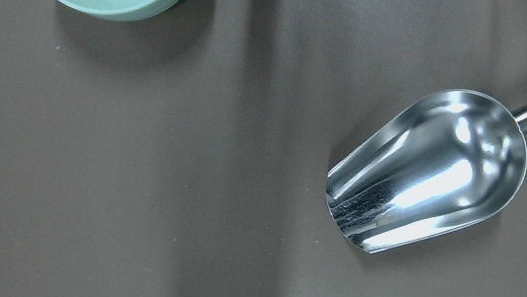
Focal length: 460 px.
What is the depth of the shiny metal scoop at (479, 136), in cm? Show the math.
Physical size ≈ 9.0 cm
Edge pixels: (463, 88), (503, 208)
Apparent size = √((503 - 463)² + (208 - 88)²) = 126 px
Distance from the camera = focal length × physical size / apparent size = 460 × 9.0 / 126 = 32.9 cm
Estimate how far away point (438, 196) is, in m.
0.341
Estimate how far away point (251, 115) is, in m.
0.370
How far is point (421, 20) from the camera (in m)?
0.367
